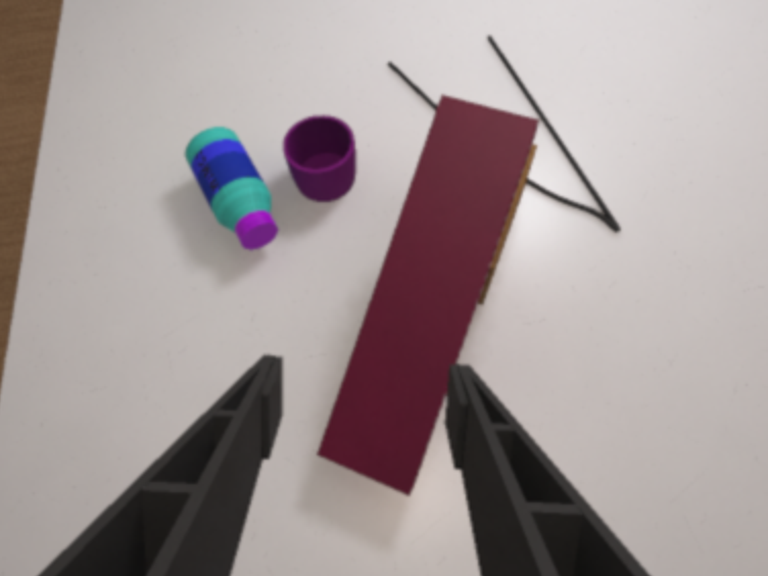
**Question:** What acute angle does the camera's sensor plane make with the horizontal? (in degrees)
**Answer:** 25 deg

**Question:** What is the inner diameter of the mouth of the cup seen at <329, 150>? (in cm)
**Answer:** 5.0 cm

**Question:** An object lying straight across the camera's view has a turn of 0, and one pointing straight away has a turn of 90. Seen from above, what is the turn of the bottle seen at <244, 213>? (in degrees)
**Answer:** 60 deg

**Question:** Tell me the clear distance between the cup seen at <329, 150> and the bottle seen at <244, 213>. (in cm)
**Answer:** 2.2 cm

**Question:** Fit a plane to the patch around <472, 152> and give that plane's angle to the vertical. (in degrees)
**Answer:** 65 deg

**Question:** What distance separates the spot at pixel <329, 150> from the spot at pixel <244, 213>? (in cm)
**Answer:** 10.4 cm

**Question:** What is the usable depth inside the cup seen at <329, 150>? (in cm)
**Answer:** 4.2 cm

